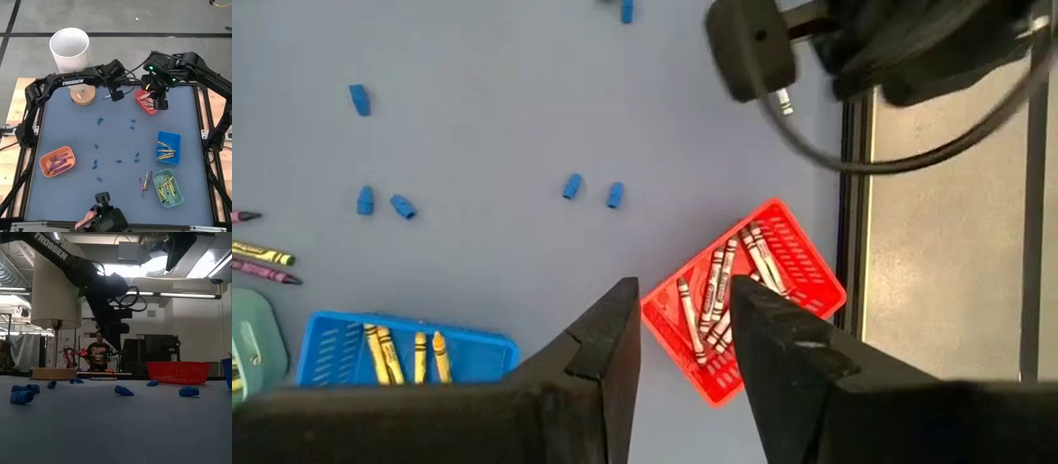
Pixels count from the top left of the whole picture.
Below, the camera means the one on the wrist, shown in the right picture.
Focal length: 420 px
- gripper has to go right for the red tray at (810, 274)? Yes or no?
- yes
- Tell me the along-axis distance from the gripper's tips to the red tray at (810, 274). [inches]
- Looks like 9.7 inches.
